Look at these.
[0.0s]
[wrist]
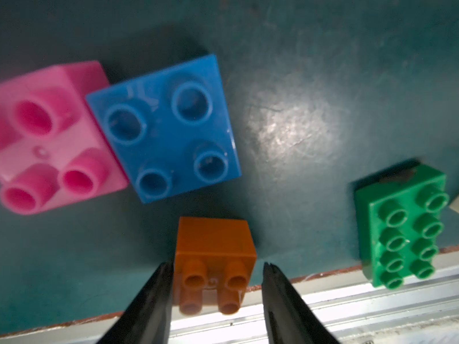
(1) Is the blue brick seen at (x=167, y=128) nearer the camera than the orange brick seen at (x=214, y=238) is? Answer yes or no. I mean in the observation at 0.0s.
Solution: yes
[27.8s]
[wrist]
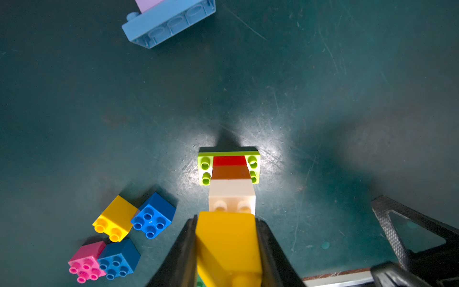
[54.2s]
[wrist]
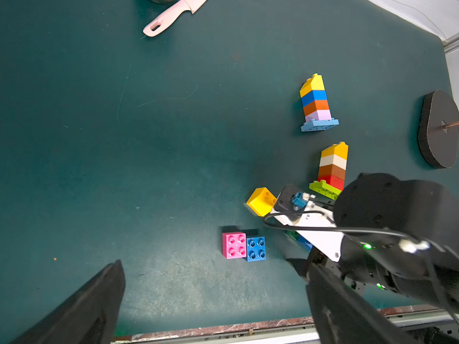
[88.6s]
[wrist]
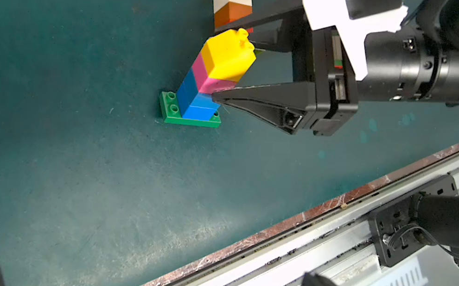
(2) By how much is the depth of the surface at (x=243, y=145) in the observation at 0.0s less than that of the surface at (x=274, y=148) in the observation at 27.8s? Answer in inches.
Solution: 3.7 inches
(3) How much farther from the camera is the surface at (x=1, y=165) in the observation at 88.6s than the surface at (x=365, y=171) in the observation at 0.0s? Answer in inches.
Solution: 5.6 inches
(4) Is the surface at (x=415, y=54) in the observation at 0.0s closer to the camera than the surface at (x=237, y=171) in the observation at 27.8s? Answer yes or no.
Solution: yes
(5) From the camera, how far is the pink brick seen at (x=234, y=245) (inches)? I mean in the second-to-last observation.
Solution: 11.4 inches
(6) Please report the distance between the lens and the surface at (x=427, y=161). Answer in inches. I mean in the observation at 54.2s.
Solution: 19.9 inches
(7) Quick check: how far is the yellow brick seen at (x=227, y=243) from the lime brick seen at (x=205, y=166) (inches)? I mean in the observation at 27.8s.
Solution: 3.4 inches
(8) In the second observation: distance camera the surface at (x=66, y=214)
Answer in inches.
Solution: 7.3 inches
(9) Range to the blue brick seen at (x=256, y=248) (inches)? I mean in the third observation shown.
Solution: 11.9 inches
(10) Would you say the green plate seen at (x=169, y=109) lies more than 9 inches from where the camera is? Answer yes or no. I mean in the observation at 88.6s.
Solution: yes
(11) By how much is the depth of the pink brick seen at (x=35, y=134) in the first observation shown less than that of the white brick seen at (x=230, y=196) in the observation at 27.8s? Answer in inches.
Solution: 2.1 inches
